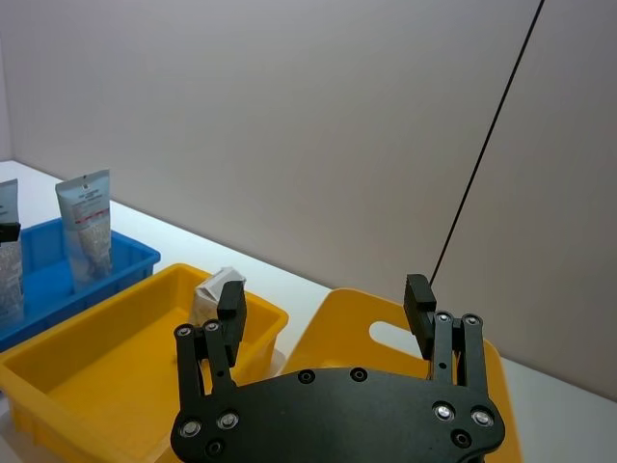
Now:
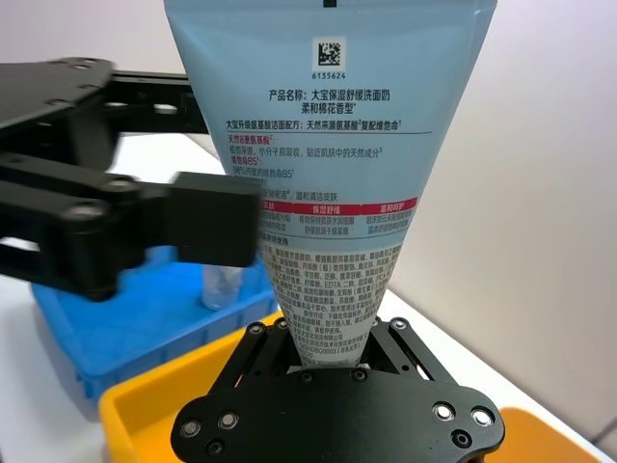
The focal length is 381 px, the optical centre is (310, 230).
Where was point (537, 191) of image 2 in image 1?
[334, 145]
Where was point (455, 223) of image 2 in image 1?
[286, 184]
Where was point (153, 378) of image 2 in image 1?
[42, 337]
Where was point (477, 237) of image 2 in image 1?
[304, 191]
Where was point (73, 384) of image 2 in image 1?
out of view
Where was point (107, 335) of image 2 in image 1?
out of view
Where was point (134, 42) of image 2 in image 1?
out of view
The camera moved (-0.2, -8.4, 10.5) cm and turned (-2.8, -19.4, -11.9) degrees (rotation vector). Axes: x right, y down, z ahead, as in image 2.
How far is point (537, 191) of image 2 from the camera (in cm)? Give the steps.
Same point in image 1: (334, 145)
Lens distortion: small
Without the rotation = (334, 145) rotated by (2.8, 19.4, 11.9) degrees = (494, 138)
Shift in y = 138 − 191 = -53 px
Pixels from centre = 138 − 230 = -92 px
Depth = (focal length × move down − pixels from centre × move ahead) / shift = (381 × (-8.4) − (-92) × 10.5) / (-53) = (-3200.4 − (-966)) / (-53) = -2234.4 / (-53) = 42.2 cm
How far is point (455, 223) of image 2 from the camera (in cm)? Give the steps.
Same point in image 1: (286, 184)
Lens distortion: small
Without the rotation = (286, 184) rotated by (2.8, 19.4, 11.9) degrees = (430, 172)
Shift in y = 172 − 223 = -51 px
Pixels from centre = 172 − 230 = -58 px
Depth = (focal length × move down − pixels from centre × move ahead) / shift = (381 × (-8.4) − (-58) × 10.5) / (-51) = (-3200.4 − (-609)) / (-51) = -2591.4 / (-51) = 50.8 cm
